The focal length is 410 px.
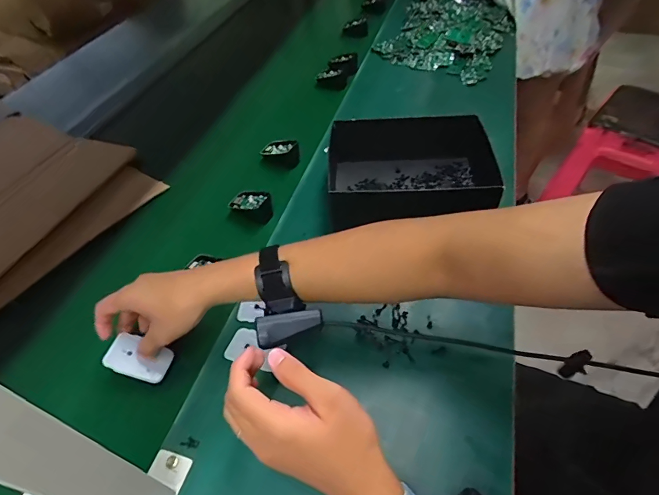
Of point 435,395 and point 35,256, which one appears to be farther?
point 35,256

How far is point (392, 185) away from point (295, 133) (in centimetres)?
105.7

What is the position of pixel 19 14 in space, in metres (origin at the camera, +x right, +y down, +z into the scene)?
(-1.333, -1.001, 1.758)

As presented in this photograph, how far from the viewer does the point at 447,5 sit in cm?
115.4

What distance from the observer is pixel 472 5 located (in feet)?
3.691

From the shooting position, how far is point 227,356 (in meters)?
0.488

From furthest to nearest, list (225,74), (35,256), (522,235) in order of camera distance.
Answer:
1. (225,74)
2. (35,256)
3. (522,235)

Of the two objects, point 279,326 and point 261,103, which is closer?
point 279,326

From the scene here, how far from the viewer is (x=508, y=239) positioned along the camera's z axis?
33.0 centimetres

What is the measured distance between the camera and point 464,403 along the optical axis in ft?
1.418

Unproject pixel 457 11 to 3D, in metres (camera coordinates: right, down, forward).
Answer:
(0.346, -0.637, 1.105)

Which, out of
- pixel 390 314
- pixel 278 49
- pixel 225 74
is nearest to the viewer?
pixel 390 314

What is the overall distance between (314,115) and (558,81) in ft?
4.190

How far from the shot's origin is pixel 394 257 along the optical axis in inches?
15.10

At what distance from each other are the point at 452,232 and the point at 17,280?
701mm

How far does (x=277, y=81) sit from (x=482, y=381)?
1.315 metres

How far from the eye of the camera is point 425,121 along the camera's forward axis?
0.660m

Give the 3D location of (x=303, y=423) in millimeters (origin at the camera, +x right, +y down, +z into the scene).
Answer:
(-20, 130, 302)

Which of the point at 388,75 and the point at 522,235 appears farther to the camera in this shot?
the point at 388,75

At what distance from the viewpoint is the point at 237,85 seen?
5.117 feet

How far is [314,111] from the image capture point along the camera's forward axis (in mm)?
1526

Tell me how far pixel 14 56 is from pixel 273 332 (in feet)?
7.549

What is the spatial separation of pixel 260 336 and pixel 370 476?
0.554 ft
